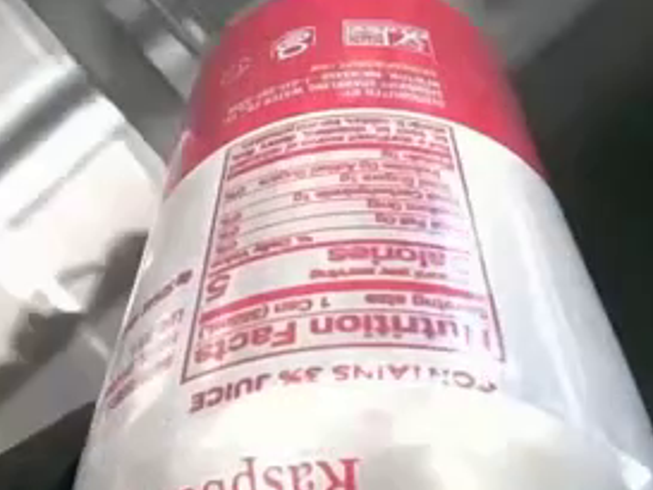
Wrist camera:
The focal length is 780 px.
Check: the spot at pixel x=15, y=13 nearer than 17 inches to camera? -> yes
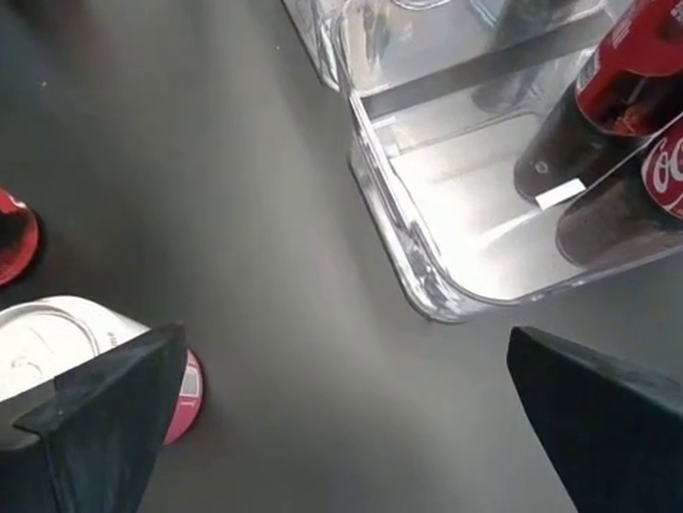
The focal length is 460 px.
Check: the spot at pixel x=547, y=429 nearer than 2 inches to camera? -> no
